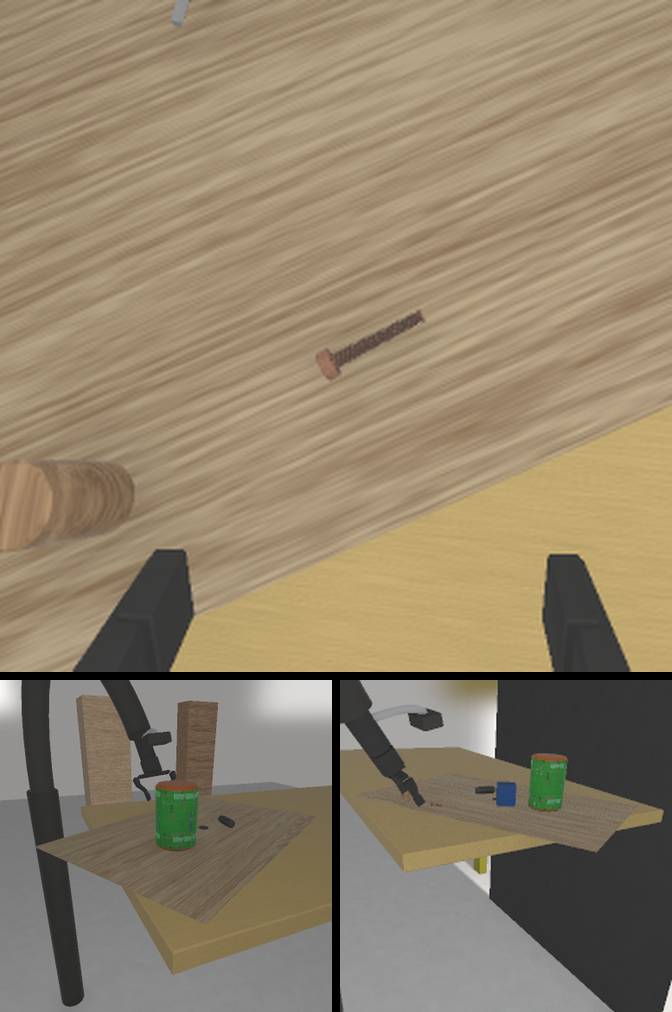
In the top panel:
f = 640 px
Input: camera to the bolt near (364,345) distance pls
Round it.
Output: 6 inches
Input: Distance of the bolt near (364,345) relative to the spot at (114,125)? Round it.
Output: 4 inches
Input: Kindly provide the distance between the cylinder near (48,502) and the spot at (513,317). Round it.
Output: 4 inches
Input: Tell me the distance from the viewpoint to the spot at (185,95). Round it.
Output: 8 inches
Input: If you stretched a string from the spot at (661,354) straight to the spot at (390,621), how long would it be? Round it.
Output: 4 inches
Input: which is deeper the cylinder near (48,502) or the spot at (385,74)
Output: the spot at (385,74)
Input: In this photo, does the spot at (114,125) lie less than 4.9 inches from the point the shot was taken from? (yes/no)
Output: no
